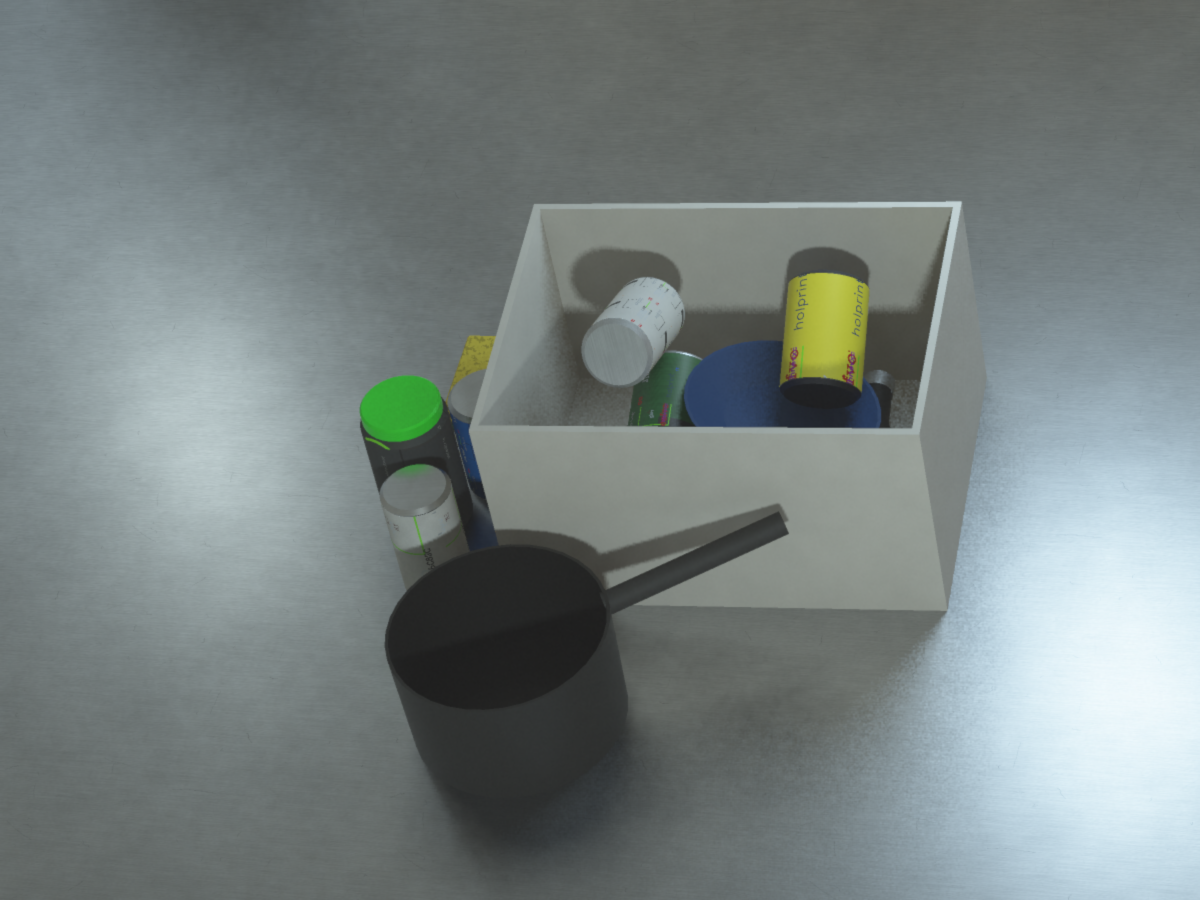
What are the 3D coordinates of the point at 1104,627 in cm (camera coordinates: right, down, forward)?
(44.3, 15.6, 369.2)

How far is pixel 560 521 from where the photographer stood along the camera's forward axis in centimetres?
374.7

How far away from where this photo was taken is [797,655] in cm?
373.0

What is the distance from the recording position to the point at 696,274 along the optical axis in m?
3.91

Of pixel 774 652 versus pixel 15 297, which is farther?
pixel 15 297

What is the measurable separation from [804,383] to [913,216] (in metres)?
0.19

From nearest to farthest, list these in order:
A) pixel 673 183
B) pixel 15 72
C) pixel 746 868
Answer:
pixel 746 868, pixel 673 183, pixel 15 72

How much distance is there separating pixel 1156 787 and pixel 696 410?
0.55 m

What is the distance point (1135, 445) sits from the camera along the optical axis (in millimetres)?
3847

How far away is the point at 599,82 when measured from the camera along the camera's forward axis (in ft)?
14.30

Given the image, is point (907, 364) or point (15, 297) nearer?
point (907, 364)

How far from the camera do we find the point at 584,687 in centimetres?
361.3

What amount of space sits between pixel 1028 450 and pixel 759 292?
11.41 inches

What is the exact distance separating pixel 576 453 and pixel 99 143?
3.142ft

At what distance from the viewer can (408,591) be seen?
3.71 meters

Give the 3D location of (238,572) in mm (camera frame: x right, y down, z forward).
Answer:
(-338, 114, 3925)

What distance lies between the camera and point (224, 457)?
4042 mm

